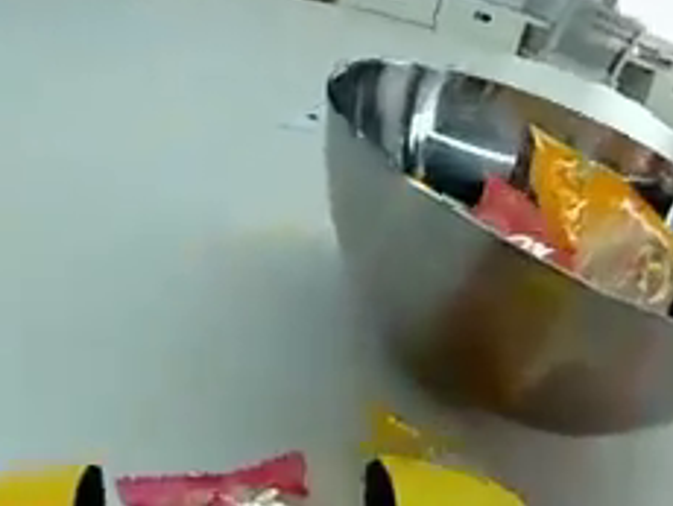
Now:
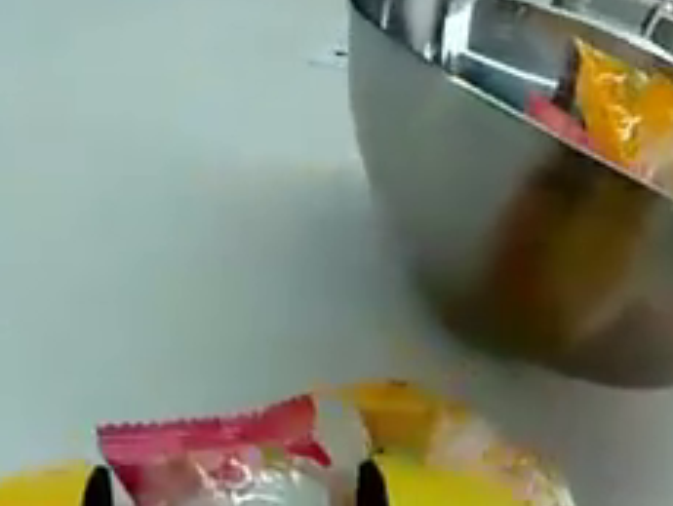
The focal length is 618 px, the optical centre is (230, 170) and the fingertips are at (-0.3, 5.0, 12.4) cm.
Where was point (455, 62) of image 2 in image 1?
[421, 147]
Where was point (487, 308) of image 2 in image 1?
[448, 369]
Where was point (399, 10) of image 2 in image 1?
[372, 99]
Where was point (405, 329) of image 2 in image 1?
[376, 381]
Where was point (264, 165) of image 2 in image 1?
[240, 221]
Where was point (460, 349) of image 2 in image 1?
[428, 400]
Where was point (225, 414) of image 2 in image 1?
[212, 468]
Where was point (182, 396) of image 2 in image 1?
[170, 440]
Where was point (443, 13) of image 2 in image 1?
[412, 99]
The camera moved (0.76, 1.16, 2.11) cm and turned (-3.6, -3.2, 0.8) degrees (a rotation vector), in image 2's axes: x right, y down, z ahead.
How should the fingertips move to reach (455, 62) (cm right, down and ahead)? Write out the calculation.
Same point in image 1: (421, 147)
Lens distortion: too large to triangulate
Estimated depth ≈ 22.3 cm
Right of the camera ≈ 8.6 cm
Down from the camera ≈ -4.1 cm
Offset = (right, down, depth) − fingertips = (8.6, -4.1, 22.3) − (-0.3, 5.0, 12.4) = (8.9, -9.1, 9.9) cm
Would the fingertips close on that exact spot? no
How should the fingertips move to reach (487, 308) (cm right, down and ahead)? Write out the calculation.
Same point in image 1: (448, 369)
Lens distortion: too large to triangulate
Estimated depth ≈ 14.3 cm
Right of the camera ≈ 6.4 cm
Down from the camera ≈ 3.5 cm
Offset = (right, down, depth) − fingertips = (6.4, 3.5, 14.3) − (-0.3, 5.0, 12.4) = (6.7, -1.5, 1.9) cm
Would the fingertips close on that exact spot? no
